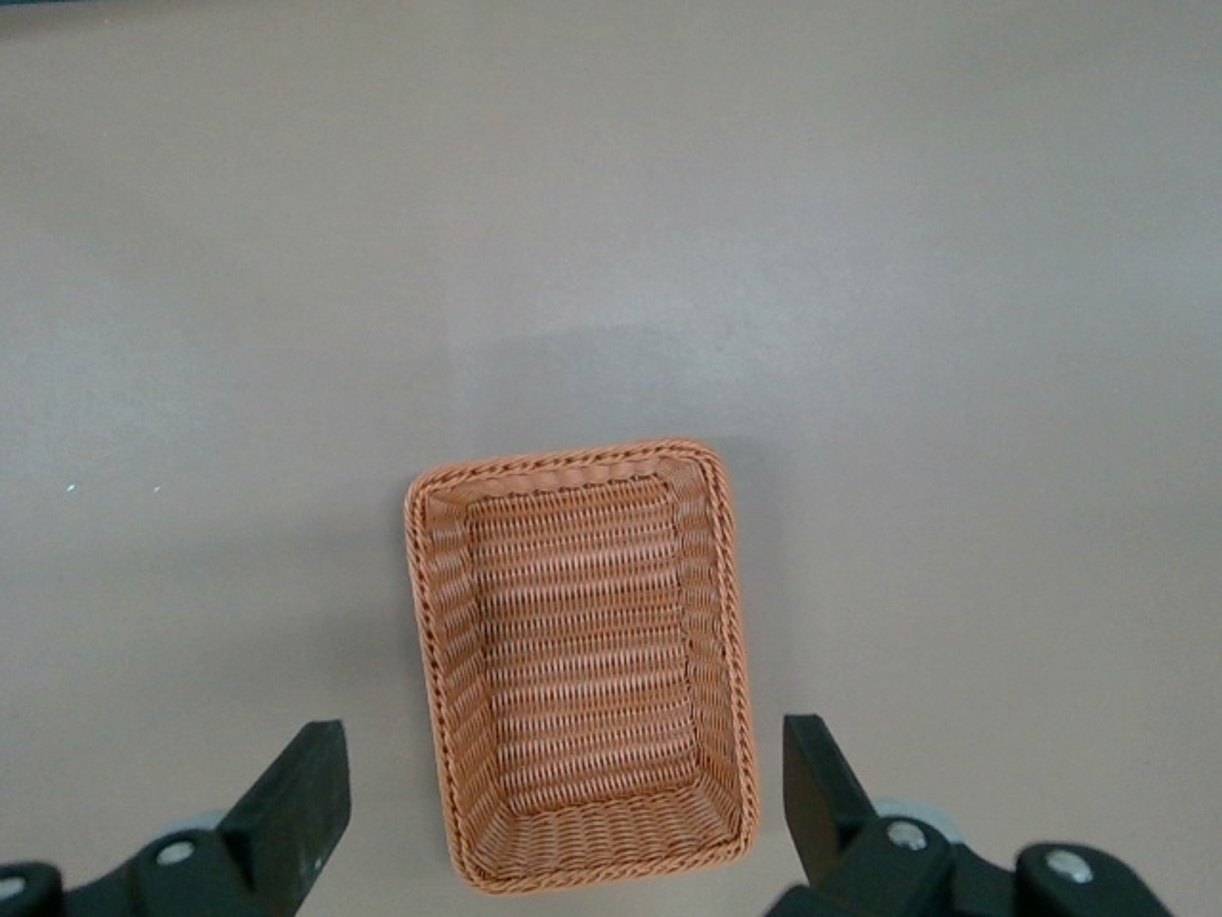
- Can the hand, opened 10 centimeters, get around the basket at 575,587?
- no
